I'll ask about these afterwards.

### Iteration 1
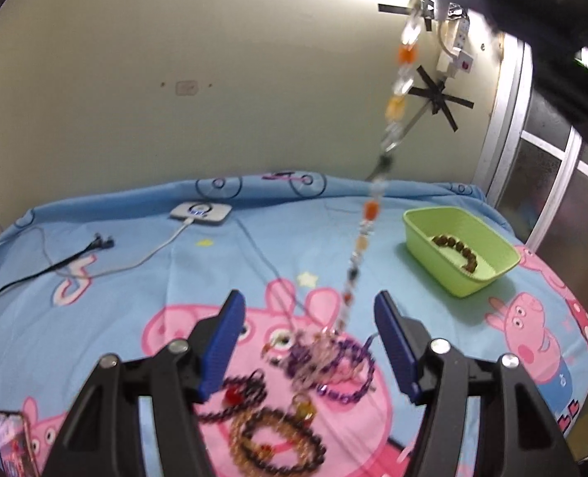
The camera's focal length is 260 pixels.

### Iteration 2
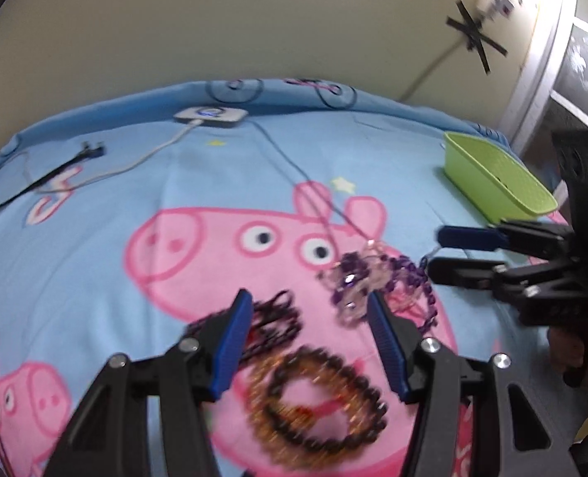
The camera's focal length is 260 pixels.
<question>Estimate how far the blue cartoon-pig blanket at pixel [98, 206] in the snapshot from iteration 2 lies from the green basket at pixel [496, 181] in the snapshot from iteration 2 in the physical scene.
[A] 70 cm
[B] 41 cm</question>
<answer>B</answer>
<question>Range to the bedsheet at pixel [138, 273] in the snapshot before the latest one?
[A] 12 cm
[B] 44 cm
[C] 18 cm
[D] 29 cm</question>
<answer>D</answer>
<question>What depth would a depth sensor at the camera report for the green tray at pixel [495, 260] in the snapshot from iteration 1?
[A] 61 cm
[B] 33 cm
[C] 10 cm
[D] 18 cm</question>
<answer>B</answer>
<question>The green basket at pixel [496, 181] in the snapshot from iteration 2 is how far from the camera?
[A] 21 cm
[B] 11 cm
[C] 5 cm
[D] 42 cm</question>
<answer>A</answer>
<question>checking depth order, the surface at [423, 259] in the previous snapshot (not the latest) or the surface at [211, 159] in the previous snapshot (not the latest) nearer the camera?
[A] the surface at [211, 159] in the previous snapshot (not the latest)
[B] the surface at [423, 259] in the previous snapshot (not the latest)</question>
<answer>B</answer>
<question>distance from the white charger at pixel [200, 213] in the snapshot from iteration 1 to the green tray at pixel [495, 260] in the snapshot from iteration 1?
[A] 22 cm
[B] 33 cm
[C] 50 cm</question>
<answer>C</answer>
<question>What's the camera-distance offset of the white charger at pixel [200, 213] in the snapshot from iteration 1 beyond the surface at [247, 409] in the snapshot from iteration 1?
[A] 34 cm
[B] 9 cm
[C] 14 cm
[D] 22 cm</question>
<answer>D</answer>
